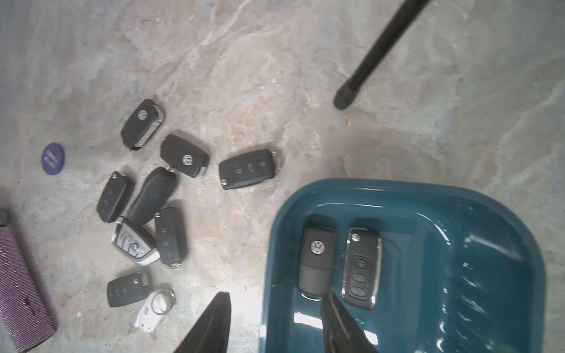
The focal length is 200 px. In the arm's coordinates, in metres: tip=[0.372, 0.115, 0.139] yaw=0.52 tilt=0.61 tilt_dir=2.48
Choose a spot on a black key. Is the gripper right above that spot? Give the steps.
Black key: pixel (185, 157)
Where the gripper would land: (302, 251)
Gap right in the picture ~ -0.142 m
Gap up in the picture ~ 0.096 m
Picture right, in the arm's axes = (cos(yaw), sin(yaw)) = (cos(0.52), sin(0.52)) = (0.868, 0.497)
Picture up, in the arm's axes = (-sin(yaw), cos(yaw)) = (-0.497, 0.868)
Move = gap right * picture right + gap up * picture up = -0.142 * (0.868, 0.497) + 0.096 * (-0.497, 0.868) = (-0.171, 0.013) m
Goal = tip + move = (0.372, 0.115) + (-0.171, 0.013) = (0.201, 0.128) m
Length of the move = sqrt((-0.171)**2 + 0.013**2) = 0.171 m
Lined up (within 0.02 m)? 0.171 >= 0.02, so no
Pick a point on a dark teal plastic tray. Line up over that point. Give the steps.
Dark teal plastic tray: pixel (462, 294)
Where the gripper would land: (302, 251)
Gap right in the picture ~ 0.134 m
Gap up in the picture ~ -0.027 m
Picture right, in the arm's axes = (cos(yaw), sin(yaw)) = (cos(0.52), sin(0.52)) = (0.868, 0.497)
Picture up, in the arm's axes = (-sin(yaw), cos(yaw)) = (-0.497, 0.868)
Move = gap right * picture right + gap up * picture up = 0.134 * (0.868, 0.497) + (-0.027) * (-0.497, 0.868) = (0.130, 0.043) m
Goal = tip + move = (0.372, 0.115) + (0.130, 0.043) = (0.502, 0.158) m
Length of the move = sqrt(0.130**2 + 0.043**2) = 0.137 m
Lined up before moving (within 0.02 m)? 0.137 >= 0.02, so no
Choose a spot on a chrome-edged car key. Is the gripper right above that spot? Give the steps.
Chrome-edged car key: pixel (134, 243)
Where the gripper would land: (302, 251)
Gap right in the picture ~ -0.224 m
Gap up in the picture ~ -0.005 m (measured parallel to the ground, though from here the point appears above the landing spot)
Picture right, in the arm's axes = (cos(yaw), sin(yaw)) = (cos(0.52), sin(0.52)) = (0.868, 0.497)
Picture up, in the arm's axes = (-sin(yaw), cos(yaw)) = (-0.497, 0.868)
Move = gap right * picture right + gap up * picture up = -0.224 * (0.868, 0.497) + (-0.005) * (-0.497, 0.868) = (-0.192, -0.116) m
Goal = tip + move = (0.372, 0.115) + (-0.192, -0.116) = (0.180, -0.001) m
Length of the move = sqrt((-0.192)**2 + (-0.116)**2) = 0.224 m
Lined up (within 0.02 m)? 0.224 >= 0.02, so no
